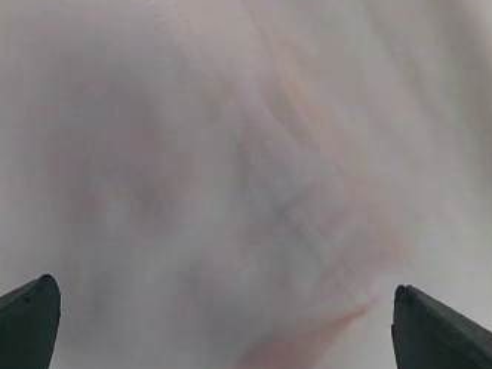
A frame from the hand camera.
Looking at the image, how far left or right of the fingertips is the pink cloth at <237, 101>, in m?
right 0.002 metres
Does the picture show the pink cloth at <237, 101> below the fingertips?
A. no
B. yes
A.
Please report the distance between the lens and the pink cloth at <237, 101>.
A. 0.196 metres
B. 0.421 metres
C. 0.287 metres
A.
